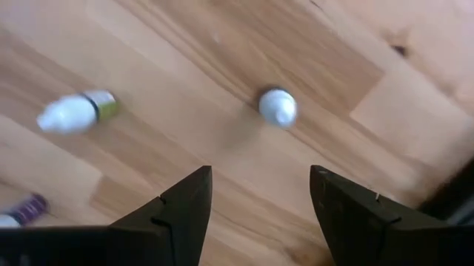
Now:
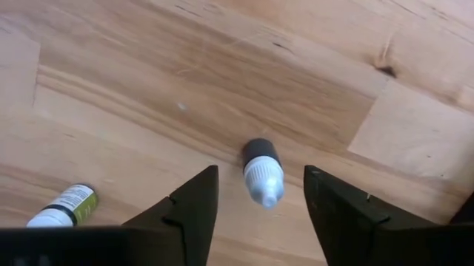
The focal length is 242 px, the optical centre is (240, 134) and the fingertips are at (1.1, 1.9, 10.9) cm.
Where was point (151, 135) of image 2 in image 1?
[181, 58]
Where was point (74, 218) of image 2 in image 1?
[97, 111]
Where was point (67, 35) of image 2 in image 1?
out of view
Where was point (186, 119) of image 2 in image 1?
[216, 50]
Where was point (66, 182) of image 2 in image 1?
[92, 84]
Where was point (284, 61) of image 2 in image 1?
[313, 18]
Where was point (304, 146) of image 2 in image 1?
[313, 102]
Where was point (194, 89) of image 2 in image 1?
[230, 24]
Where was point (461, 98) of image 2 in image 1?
[457, 92]
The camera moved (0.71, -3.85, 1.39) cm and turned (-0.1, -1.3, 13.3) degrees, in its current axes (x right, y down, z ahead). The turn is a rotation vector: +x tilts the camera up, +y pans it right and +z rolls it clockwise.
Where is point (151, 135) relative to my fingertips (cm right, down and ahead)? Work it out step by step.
In image 1: (181, 58)
Lens distortion: small
Corrected for the turn = (181, 58) rotated by (0.1, 1.3, -13.3) degrees = (171, 73)
Shift in y = 73 - 135 = -62 px
Pixels from centre = 73 - 134 = -61 px
Depth = (focal length * move down - pixels from centre * move ahead) / shift = (242 * (-3.85) - (-61) * 1.39) / (-62) = (-931.7 - (-84.79)) / (-62) = -846.91 / (-62) = 13.7 cm
Right of the camera = (x - centre x) * depth / focal length = (151 - 240) * 13.7 / 242 = -5.0 cm
Down from the camera = (y - centre y) * depth / focal length = (135 - 134) * 13.7 / 242 = 0.1 cm
From the fingertips = (right, down, depth) - fingertips = (-5.0, 0.1, 13.7) - (1.1, 1.9, 10.9) = (-6.1, -1.8, 2.8) cm
Would closing now pinch that exact spot? no
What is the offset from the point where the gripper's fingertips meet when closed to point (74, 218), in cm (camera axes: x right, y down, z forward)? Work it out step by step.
In image 1: (97, 111)
Lens distortion: small
Corrected for the turn = (97, 111) rotated by (0.1, 1.3, -13.3) degrees = (103, 143)
Shift in y = 143 - 218 = -75 px
Pixels from centre = 143 - 134 = 9 px
Depth = (focal length * move down - pixels from centre * move ahead) / shift = (242 * (-3.85) - 9 * 1.39) / (-75) = (-931.7 - 12.51) / (-75) = -944.21 / (-75) = 12.6 cm
Right of the camera: about -8.8 cm
Down from the camera: about 4.5 cm
From the fingertips = (right, down, depth) - fingertips = (-8.8, 4.5, 12.6) - (1.1, 1.9, 10.9) = (-9.9, 2.6, 1.7) cm
Would closing now pinch that exact spot? no
